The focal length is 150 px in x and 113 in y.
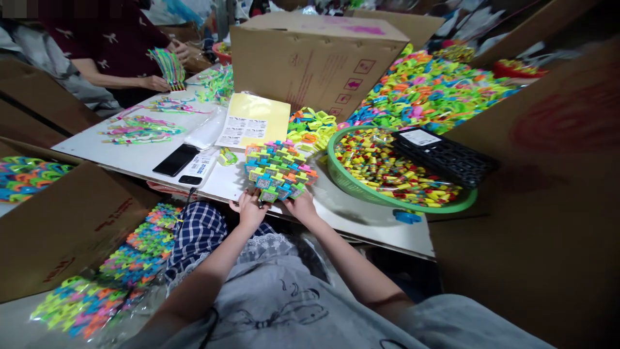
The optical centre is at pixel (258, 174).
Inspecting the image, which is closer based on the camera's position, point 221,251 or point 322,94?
point 221,251

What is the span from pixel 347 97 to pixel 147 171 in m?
0.794

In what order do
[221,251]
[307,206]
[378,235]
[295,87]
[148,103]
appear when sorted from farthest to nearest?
[148,103] → [295,87] → [378,235] → [307,206] → [221,251]

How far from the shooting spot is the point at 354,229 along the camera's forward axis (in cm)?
41.1

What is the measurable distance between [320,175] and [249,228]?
317 mm

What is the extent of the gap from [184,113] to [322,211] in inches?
29.44

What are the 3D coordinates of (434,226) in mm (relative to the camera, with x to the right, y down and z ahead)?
(501, 197, 430)

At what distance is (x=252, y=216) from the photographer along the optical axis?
375 millimetres

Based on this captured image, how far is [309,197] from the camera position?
0.392 meters

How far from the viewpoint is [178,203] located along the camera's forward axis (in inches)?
38.03

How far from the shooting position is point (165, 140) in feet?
1.810

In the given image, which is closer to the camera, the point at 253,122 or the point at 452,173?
the point at 452,173

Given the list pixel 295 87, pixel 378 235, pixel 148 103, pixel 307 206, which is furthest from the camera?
pixel 148 103

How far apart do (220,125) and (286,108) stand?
0.921ft

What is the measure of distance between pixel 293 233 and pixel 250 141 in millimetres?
457

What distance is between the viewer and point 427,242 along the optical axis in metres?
0.413

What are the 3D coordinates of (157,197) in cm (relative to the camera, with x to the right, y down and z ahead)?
(-58.1, 17.6, 86.8)

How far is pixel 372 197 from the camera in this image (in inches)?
13.79

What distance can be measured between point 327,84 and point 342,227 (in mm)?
637

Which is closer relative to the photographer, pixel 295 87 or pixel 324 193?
pixel 324 193

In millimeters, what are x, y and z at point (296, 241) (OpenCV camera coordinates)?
(113, 260, 442)

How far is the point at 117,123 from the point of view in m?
0.576

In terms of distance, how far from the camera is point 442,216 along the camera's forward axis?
42.3 centimetres
